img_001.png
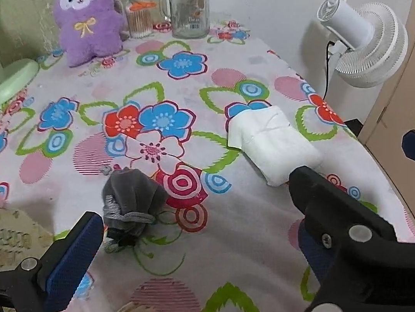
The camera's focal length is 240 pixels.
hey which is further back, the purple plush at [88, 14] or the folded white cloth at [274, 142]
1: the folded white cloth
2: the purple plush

2

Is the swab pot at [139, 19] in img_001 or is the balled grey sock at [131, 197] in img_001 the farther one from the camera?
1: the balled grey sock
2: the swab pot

2

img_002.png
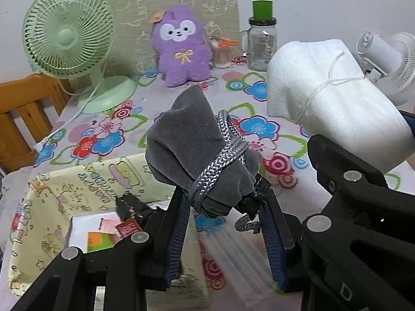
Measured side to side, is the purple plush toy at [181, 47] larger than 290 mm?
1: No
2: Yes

1

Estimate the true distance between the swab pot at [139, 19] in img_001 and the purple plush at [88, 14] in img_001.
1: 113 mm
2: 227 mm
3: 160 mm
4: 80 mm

1

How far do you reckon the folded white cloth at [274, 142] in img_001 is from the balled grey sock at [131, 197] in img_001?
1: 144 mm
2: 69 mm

1

